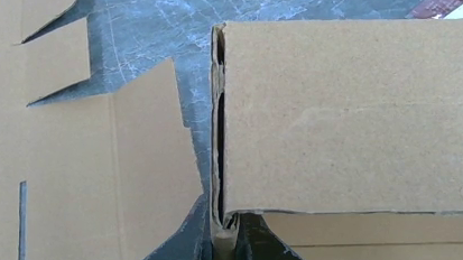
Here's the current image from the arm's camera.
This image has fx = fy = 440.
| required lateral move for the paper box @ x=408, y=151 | Right. |
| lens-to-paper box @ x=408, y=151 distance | 98 millimeters. |
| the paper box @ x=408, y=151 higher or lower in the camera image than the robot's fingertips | Higher. |
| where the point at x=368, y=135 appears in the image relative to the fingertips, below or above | Above. |
